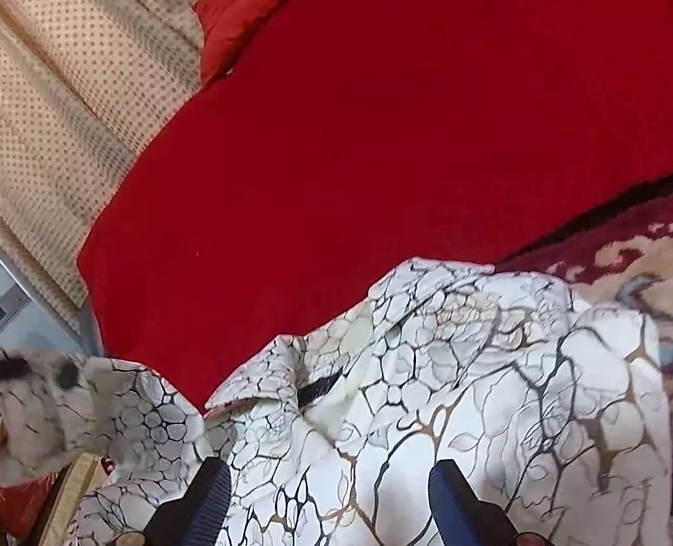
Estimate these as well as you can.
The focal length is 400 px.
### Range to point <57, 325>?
117.4 cm.

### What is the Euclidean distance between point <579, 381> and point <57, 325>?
152.5 cm.

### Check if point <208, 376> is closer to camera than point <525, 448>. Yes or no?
No.

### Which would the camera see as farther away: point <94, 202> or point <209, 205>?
Point <94, 202>.

